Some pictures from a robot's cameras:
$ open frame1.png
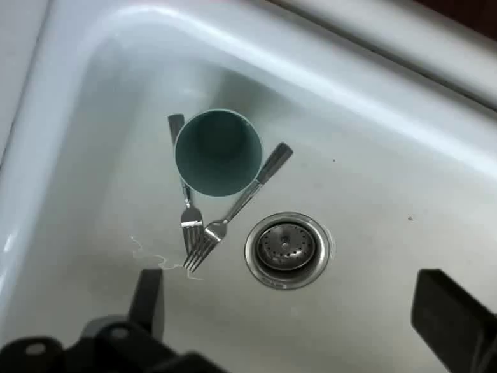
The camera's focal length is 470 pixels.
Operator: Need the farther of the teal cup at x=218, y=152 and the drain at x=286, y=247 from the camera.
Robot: the drain
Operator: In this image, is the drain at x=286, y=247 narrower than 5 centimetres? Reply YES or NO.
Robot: NO
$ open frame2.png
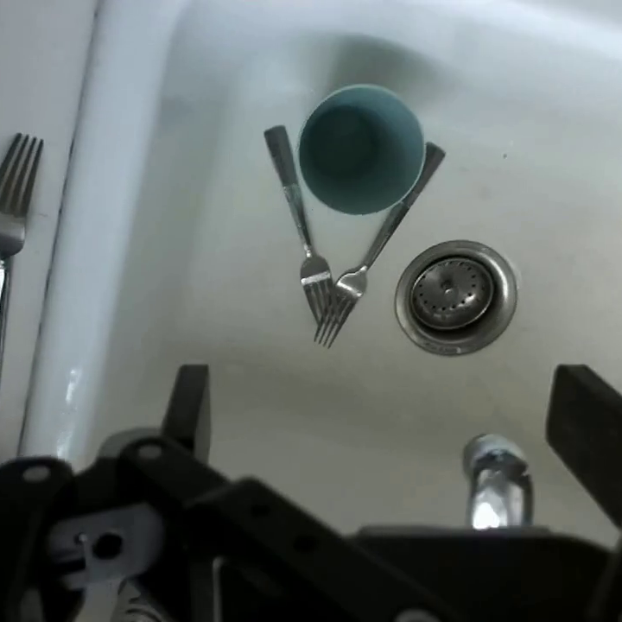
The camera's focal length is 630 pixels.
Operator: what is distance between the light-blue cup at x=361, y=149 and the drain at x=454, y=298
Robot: approximately 18.1 centimetres
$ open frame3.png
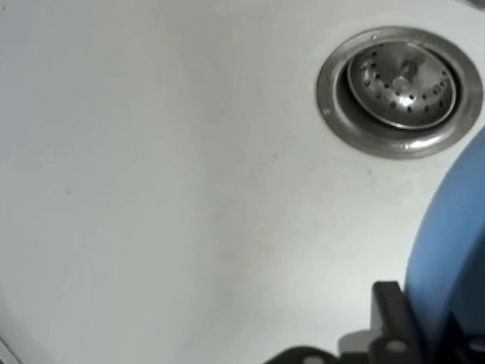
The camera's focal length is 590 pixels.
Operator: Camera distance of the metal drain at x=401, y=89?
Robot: approximately 42.7 centimetres
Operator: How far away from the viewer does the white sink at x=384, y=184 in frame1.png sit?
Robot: approximately 59.5 centimetres
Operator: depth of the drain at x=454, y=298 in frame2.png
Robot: approximately 61.6 centimetres
